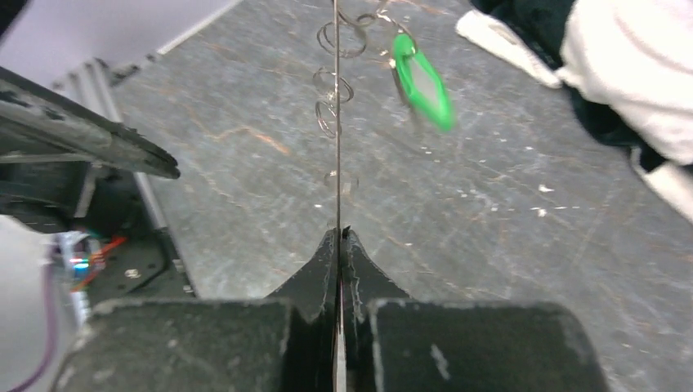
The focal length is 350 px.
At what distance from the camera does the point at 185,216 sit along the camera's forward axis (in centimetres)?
41.7

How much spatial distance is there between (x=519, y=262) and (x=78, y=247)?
1.638 ft

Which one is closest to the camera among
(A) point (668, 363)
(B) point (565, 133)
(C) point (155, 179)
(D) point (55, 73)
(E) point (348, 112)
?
(A) point (668, 363)

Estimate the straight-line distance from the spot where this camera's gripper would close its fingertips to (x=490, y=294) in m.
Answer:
0.222

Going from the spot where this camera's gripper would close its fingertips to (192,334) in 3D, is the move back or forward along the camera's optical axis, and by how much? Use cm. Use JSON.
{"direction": "back", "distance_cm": 11.8}

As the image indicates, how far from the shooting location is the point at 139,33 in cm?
58.1

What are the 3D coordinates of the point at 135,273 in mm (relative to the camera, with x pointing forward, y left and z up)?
(389, 233, -85)

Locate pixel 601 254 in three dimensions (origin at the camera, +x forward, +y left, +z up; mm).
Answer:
(307, -225, -50)

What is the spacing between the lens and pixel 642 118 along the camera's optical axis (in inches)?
11.33

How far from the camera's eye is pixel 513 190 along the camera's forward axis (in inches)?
13.59

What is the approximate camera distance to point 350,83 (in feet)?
1.440

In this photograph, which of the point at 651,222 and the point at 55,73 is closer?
the point at 651,222

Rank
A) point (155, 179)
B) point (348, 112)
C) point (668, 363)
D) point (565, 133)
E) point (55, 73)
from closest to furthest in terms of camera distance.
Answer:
1. point (668, 363)
2. point (565, 133)
3. point (348, 112)
4. point (155, 179)
5. point (55, 73)

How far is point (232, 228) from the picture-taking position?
0.398 m

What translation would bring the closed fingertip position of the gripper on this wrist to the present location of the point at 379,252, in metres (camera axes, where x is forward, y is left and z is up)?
(0.201, -0.036, -0.038)

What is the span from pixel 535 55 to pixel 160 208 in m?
0.461

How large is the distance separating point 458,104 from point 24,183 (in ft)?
1.386

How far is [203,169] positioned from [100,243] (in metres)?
0.145

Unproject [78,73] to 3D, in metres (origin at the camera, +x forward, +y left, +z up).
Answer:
(0.567, 0.432, 0.200)

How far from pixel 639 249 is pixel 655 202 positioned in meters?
0.049

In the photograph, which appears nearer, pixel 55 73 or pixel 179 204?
pixel 179 204

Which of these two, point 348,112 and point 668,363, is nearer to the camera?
point 668,363

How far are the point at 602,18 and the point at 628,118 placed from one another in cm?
8.7

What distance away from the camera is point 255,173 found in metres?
0.419

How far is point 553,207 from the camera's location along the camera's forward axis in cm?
33.1

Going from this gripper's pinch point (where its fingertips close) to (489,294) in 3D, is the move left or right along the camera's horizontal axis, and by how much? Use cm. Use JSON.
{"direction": "right", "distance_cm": 13.1}

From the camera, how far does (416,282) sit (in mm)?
332
